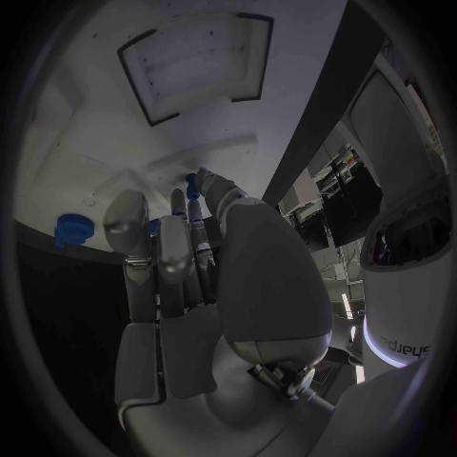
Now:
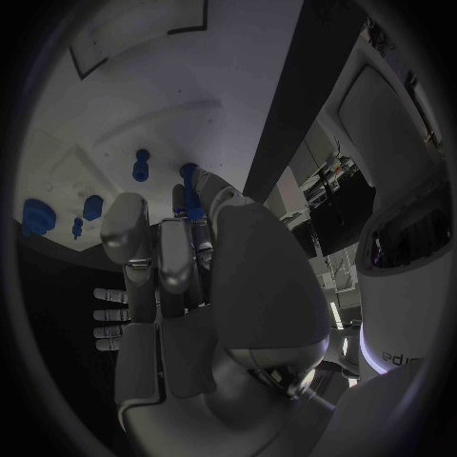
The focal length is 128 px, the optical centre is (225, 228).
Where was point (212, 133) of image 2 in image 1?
[247, 158]
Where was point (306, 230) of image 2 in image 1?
[318, 220]
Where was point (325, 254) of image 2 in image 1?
[337, 245]
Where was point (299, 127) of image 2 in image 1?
[314, 143]
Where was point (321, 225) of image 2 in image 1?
[333, 216]
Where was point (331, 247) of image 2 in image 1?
[344, 238]
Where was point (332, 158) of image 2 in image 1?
[345, 150]
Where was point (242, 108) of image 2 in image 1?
[271, 137]
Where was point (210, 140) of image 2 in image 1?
[245, 162]
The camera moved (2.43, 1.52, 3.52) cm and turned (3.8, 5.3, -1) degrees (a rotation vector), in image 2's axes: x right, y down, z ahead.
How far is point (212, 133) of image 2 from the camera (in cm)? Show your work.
Same point in image 1: (247, 158)
Lens distortion: too large to triangulate
Depth ≈ 10.2 cm
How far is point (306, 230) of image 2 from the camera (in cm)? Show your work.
Same point in image 1: (318, 220)
Lens distortion: too large to triangulate
Depth ≈ 132.3 cm
